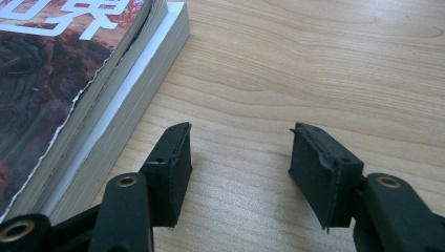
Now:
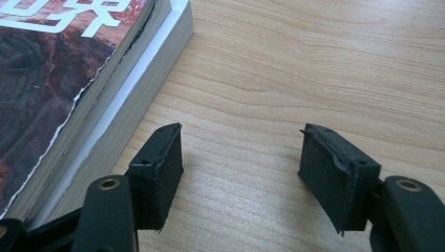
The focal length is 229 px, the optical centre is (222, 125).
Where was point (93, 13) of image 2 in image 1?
[91, 16]
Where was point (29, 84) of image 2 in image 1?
[29, 87]
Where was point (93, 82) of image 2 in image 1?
[92, 84]
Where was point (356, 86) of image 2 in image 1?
[350, 84]
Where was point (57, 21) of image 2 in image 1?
[55, 24]
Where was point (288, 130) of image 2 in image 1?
[284, 129]
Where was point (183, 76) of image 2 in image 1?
[180, 77]
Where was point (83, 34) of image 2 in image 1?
[81, 36]
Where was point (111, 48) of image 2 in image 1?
[109, 50]
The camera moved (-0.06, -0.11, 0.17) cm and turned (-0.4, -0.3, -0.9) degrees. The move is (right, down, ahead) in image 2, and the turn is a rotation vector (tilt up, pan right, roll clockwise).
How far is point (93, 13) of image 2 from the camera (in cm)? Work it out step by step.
Same point in image 1: (91, 16)
Lens distortion: small
Corrected for the turn = (91, 16) rotated by (0.4, 0.3, 0.9) degrees = (94, 12)
Shift in x = 94 - 93 = 1 px, too small to triangulate
Depth ≈ 11.5 cm
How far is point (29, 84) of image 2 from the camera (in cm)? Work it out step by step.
Same point in image 1: (29, 87)
Lens distortion: small
Corrected for the turn = (29, 87) rotated by (0.4, 0.3, 0.9) degrees = (31, 83)
Shift in x = 31 - 29 = 2 px, too small to triangulate
Depth ≈ 9.1 cm
